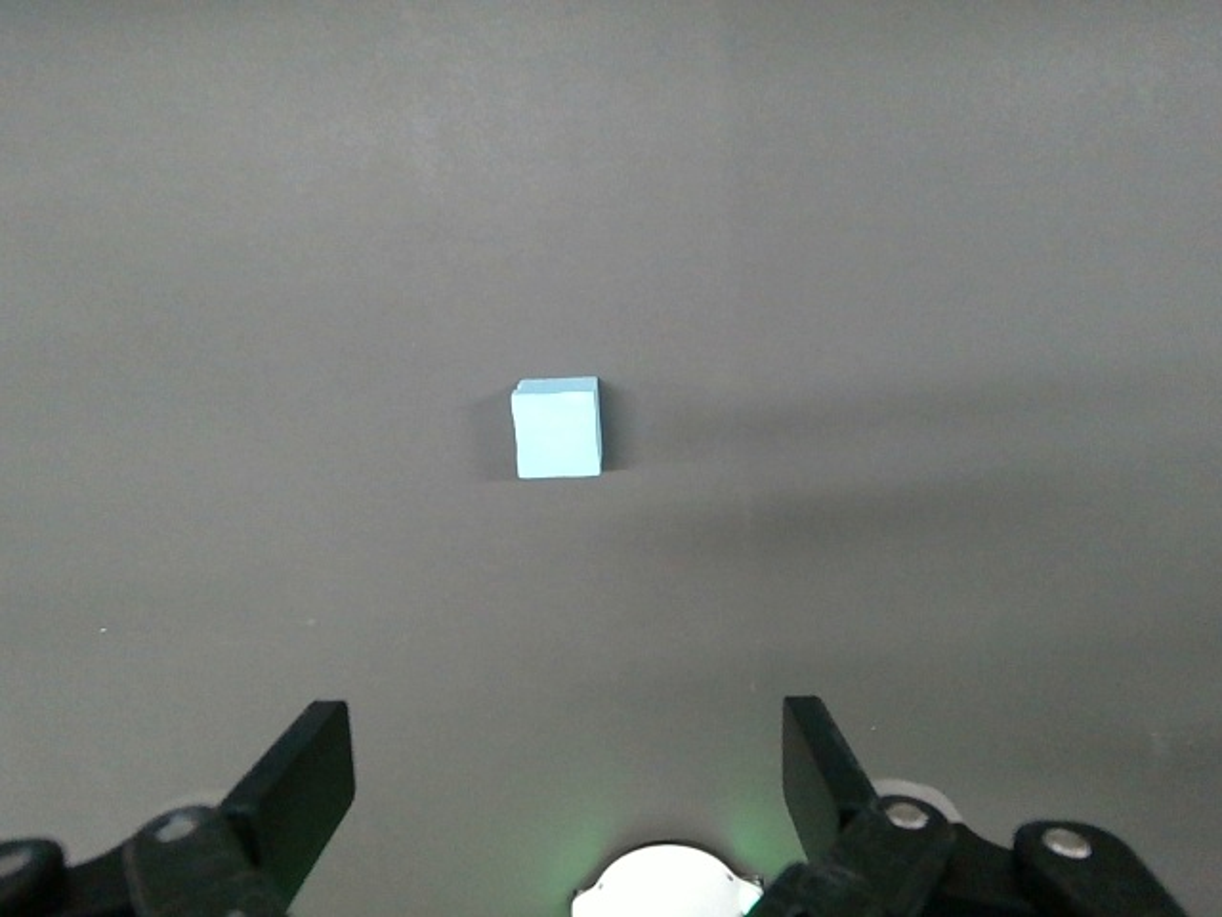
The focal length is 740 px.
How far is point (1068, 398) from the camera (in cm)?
56.7
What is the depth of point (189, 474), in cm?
60.3
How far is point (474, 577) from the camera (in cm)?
62.5
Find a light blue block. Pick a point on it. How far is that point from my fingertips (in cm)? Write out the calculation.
Where the fingertips would meet: at (570, 746), depth ~ 16.4 cm
Light blue block: at (558, 428), depth ~ 52.6 cm
Forward = object depth - fingertip depth = 52.6 - 16.4 = 36.2 cm
Right of the fingertips ~ -3.1 cm
Down from the fingertips ~ -8.9 cm
Distance = sqrt(forward**2 + right**2 + down**2) = sqrt(36.2**2 + (-3.1)**2 + (-8.9)**2) = 37.4 cm
